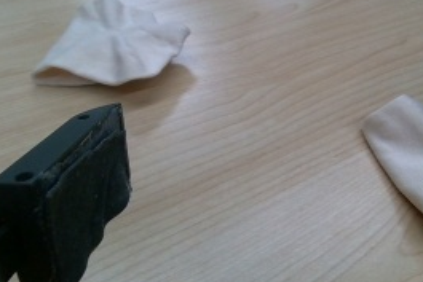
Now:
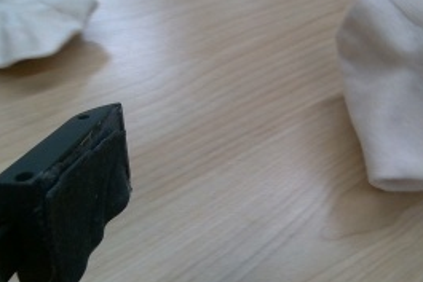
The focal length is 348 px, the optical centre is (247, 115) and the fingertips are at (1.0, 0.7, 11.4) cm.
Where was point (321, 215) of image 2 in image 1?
[398, 232]
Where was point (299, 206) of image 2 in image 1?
[377, 222]
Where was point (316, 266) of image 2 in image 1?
[397, 277]
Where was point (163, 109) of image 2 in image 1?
[249, 128]
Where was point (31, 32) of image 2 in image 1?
[138, 56]
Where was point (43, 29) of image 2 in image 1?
[146, 53]
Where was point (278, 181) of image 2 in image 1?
[358, 198]
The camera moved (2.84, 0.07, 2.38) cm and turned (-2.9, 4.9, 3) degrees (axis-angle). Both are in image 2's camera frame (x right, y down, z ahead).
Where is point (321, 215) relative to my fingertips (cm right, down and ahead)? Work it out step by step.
Same point in image 1: (398, 232)
Lens distortion: small
Corrected for the turn = (398, 232) rotated by (2.9, -4.9, -3) degrees = (367, 202)
Parallax in x = 367 - 321 = 46 px
Pixels from centre = 367 - 247 = 120 px
Depth = (focal length * move right - pixels from centre * move ahead) / parallax = (348 * 2.84 - 120 * 2.38) / 46 = (988.32 - 285.6) / 46 = 702.72 / 46 = 15.3 cm
Right of the camera = (x - centre x) * depth / focal length = (321 - 247) * 15.3 / 348 = 3.3 cm
Down from the camera = (y - centre y) * depth / focal length = (215 - 115) * 15.3 / 348 = 4.4 cm
Offset = (right, down, depth) - fingertips = (3.3, 4.4, 15.3) - (1.0, 0.7, 11.4) = (2.3, 3.7, 3.9) cm
Between the fingers? no
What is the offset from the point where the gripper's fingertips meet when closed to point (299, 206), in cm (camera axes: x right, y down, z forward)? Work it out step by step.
Same point in image 1: (377, 222)
Lens distortion: small
Corrected for the turn = (377, 222) rotated by (2.9, -4.9, -3) degrees = (347, 194)
Parallax in x = 347 - 299 = 48 px
Pixels from centre = 347 - 247 = 100 px
Depth = (focal length * move right - pixels from centre * move ahead) / parallax = (348 * 2.84 - 100 * 2.38) / 48 = (988.32 - 238) / 48 = 750.32 / 48 = 15.6 cm
Right of the camera = (x - centre x) * depth / focal length = (299 - 247) * 15.6 / 348 = 2.3 cm
Down from the camera = (y - centre y) * depth / focal length = (206 - 115) * 15.6 / 348 = 4.1 cm
Offset = (right, down, depth) - fingertips = (2.3, 4.1, 15.6) - (1.0, 0.7, 11.4) = (1.3, 3.4, 4.2) cm
Between the fingers? no
